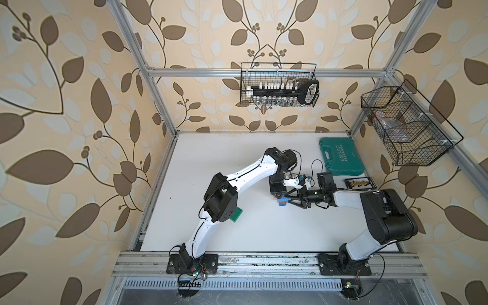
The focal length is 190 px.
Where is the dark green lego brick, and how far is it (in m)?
(238, 212), 0.882 m
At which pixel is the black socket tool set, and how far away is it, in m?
(301, 92), 0.848 m
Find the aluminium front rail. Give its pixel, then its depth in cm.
(124, 265), 76.5 cm
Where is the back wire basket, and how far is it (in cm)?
(252, 74), 92.6 cm
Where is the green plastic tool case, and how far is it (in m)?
(341, 156), 1.036 m
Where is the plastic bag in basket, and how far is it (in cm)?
(394, 130), 71.0 cm
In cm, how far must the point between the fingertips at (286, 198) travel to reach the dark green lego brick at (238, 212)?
23.7
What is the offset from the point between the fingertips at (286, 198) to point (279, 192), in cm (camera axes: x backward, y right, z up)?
12.6, -5.3, 5.7
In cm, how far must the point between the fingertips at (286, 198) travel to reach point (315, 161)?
21.7
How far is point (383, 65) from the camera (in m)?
0.917
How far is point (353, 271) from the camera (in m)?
0.685
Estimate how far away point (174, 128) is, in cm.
124.6
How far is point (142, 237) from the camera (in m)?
0.845
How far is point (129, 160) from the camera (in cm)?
83.7
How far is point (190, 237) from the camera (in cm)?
64.2
